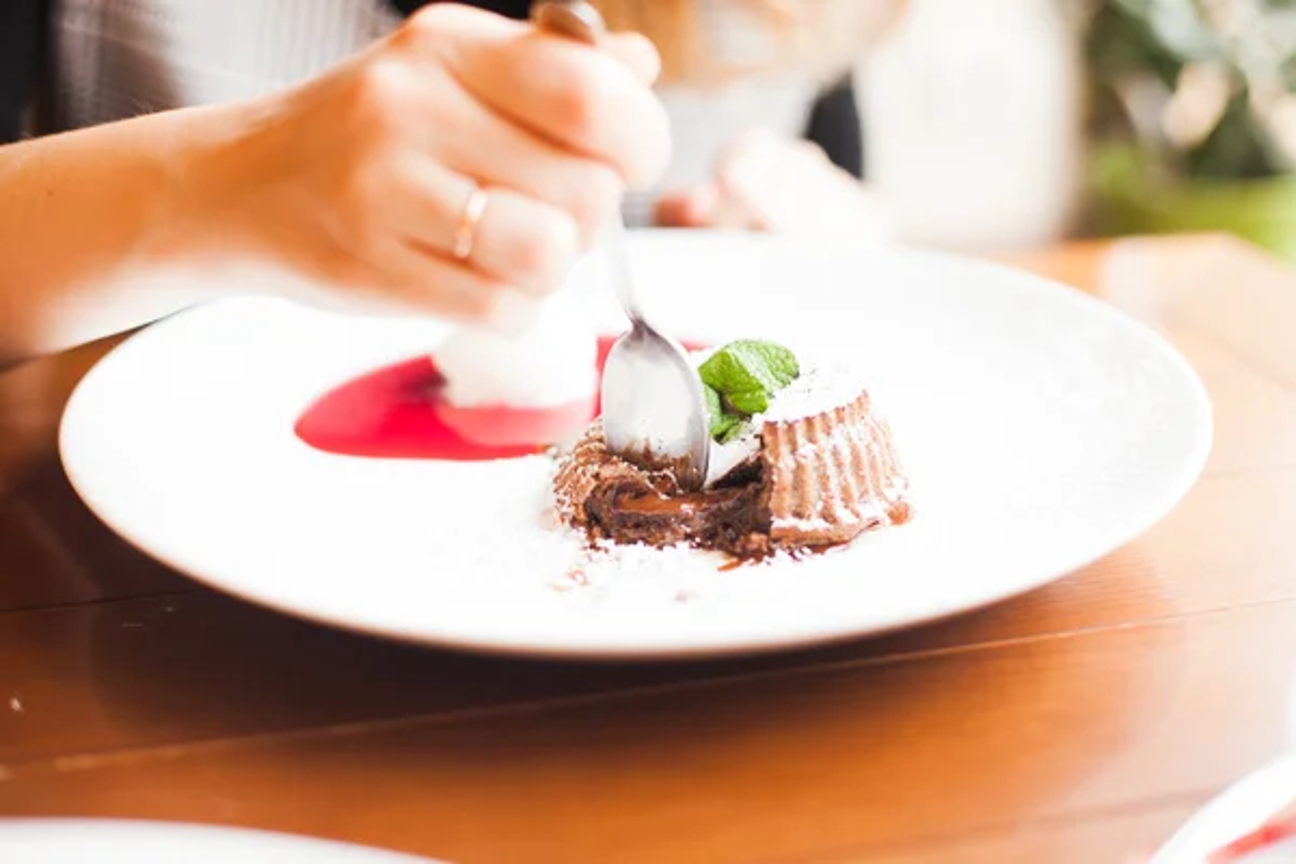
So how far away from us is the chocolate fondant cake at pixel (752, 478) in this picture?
520 mm
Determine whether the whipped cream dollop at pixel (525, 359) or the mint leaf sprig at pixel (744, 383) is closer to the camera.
the mint leaf sprig
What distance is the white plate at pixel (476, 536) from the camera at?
506 mm
